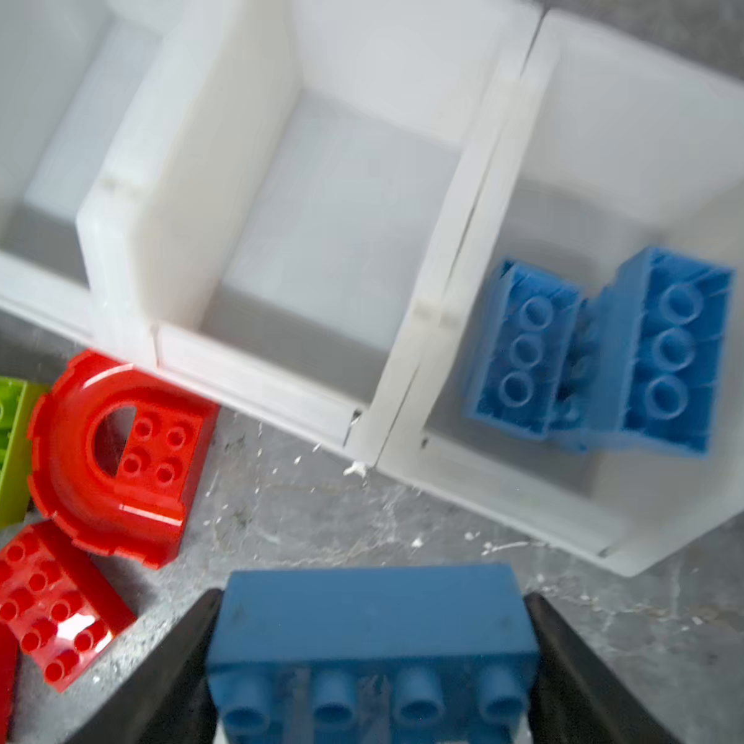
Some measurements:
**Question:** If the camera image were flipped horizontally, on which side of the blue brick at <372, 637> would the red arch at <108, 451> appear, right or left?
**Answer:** Right

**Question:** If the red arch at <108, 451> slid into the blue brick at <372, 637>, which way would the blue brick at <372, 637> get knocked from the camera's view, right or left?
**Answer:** Right

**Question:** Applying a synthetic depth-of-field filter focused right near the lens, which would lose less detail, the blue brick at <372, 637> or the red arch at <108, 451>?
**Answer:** The blue brick

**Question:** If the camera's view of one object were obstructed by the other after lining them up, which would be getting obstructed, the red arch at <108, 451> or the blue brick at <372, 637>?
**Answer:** The red arch

